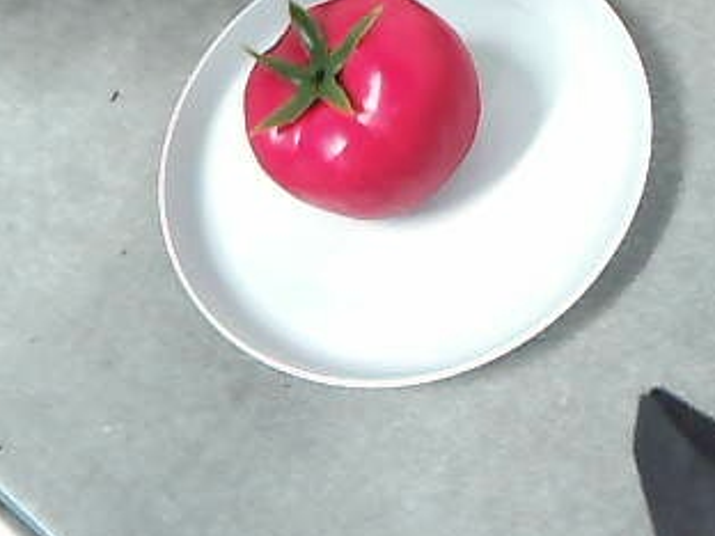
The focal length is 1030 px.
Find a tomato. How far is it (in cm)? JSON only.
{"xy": [365, 99], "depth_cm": 33.2}
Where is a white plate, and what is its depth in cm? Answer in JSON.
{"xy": [431, 294], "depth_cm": 36.4}
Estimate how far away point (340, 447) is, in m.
0.355
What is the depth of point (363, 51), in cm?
33.5
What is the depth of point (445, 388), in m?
0.351
